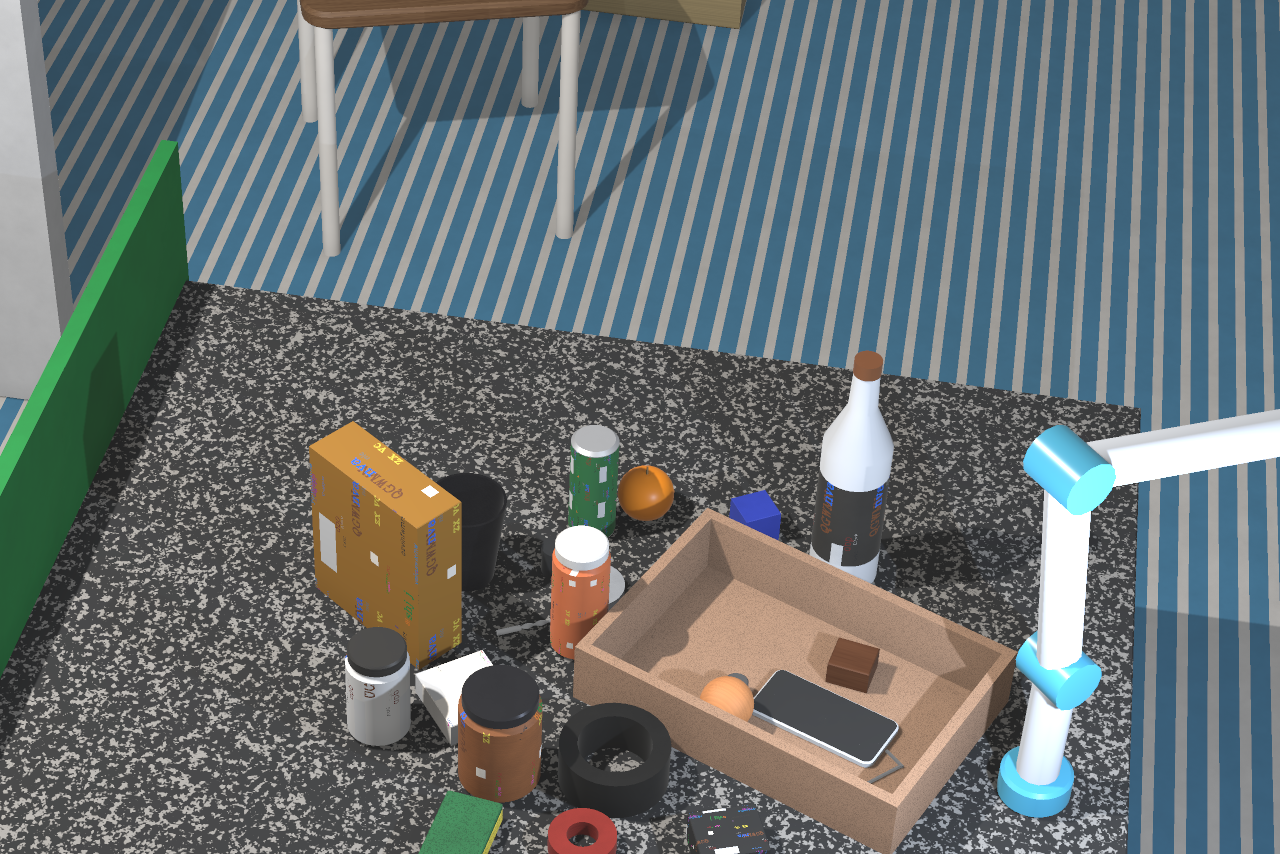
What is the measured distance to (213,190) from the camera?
454.2cm

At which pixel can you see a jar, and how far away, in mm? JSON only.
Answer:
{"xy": [378, 686], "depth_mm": 2754}

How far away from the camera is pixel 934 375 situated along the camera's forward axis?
167.69 inches

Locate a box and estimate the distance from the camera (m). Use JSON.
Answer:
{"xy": [386, 542], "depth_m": 2.827}

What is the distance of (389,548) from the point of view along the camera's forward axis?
111.34 inches

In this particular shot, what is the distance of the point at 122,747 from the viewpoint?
2802 millimetres

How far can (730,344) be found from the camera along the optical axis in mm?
4295

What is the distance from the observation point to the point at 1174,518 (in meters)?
4.034

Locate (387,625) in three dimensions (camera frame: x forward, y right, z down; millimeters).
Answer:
(2908, -267, 210)

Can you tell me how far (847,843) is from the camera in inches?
108.15

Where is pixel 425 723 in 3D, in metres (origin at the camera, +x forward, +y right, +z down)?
(2.845, -0.222, 0.307)

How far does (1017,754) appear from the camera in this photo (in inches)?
110.26

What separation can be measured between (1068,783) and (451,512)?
68.2cm

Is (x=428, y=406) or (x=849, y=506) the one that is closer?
(x=849, y=506)

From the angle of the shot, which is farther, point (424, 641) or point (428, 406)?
point (428, 406)

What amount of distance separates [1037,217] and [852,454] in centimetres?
178.7

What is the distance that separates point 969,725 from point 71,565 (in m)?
0.989

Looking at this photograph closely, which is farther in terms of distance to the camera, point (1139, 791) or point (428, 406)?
point (1139, 791)

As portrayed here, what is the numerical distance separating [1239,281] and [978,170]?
0.492m
